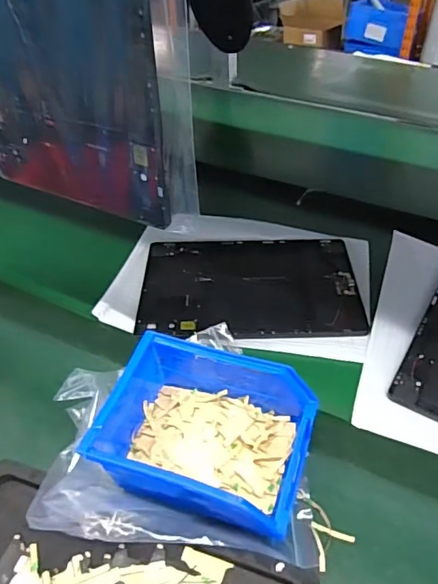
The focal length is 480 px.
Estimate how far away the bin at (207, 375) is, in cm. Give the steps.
Opposite edges: (100, 408), (301, 477)
Real size ≈ 15.9 cm
Size in the image = √((301 − 100)² + (477 − 408)²) = 213 px
Distance = focal length × real size / size in the image = 480 × 15.9 / 213 = 35.8 cm
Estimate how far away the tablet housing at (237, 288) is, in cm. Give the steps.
Opposite edges: (140, 291), (358, 288)
Real size ≈ 24.0 cm
Size in the image = √((358 − 140)² + (291 − 288)²) = 218 px
Distance = focal length × real size / size in the image = 480 × 24.0 / 218 = 52.8 cm
